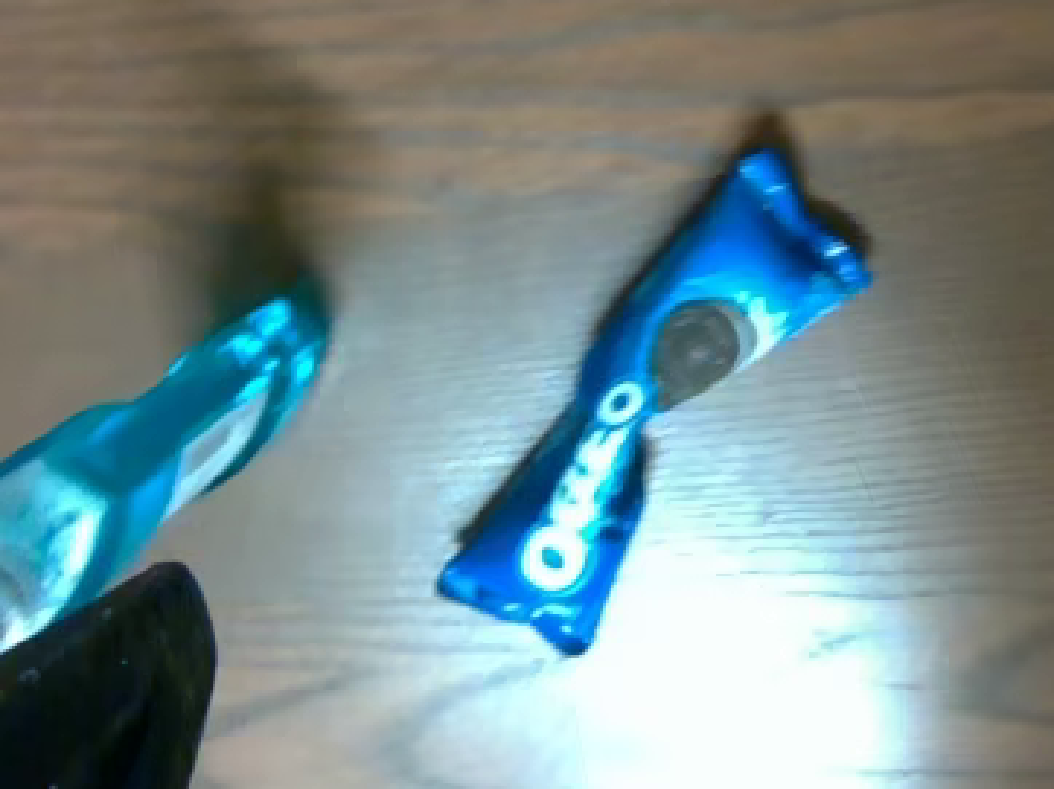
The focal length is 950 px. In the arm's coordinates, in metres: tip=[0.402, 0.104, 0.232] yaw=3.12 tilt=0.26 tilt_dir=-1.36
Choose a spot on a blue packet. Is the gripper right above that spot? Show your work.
Blue packet: at (758, 269)
Where the gripper would land: (704, 275)
Offset right in the image ≈ 0.016 m
Offset up in the image ≈ 0.002 m
Image right, in the arm's axes = (cos(yaw), sin(yaw)) = (cos(3.12), sin(3.12)) = (-1.000, 0.022)
Image up, in the arm's axes = (-sin(yaw), cos(yaw)) = (-0.022, -1.000)
Move = offset right · image right + offset up · image up = 0.016 · (-1.000, 0.022) + 0.002 · (-0.022, -1.000) = (-0.016, -0.002) m
Target = tip + move = (0.402, 0.104) + (-0.016, -0.002) = (0.386, 0.102) m
Length of the move = √((-0.016)² + (-0.002)²) = 0.016 m
Lined up (within 0.02 m)? 0.016 < 0.02, so yes
